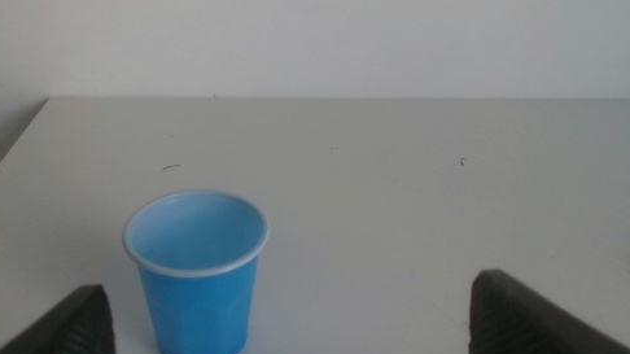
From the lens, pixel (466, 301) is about 381 mm away.
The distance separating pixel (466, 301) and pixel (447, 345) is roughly 44 mm.
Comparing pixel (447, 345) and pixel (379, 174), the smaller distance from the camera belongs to pixel (447, 345).
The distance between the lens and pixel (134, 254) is 280 mm.
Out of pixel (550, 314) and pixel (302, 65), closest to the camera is pixel (550, 314).
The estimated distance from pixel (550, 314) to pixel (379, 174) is 420 mm.
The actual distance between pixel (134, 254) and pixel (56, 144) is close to 304 mm.
